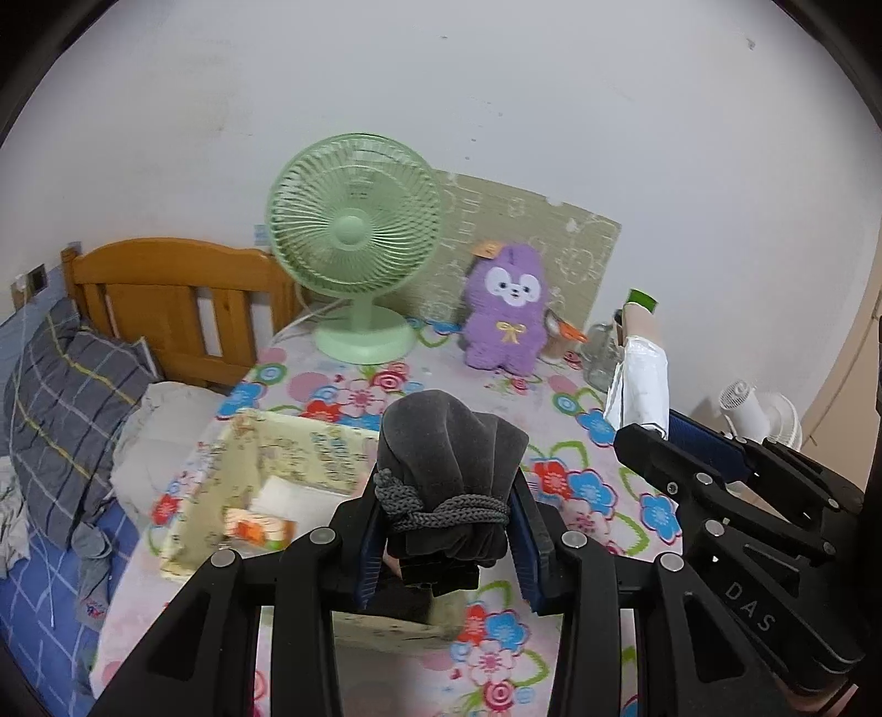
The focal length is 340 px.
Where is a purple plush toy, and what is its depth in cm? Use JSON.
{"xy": [503, 332], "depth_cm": 51.4}
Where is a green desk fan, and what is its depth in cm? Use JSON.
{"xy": [353, 210], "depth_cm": 32.3}
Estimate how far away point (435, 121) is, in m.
0.430
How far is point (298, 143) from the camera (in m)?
0.442
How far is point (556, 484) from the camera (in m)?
0.379
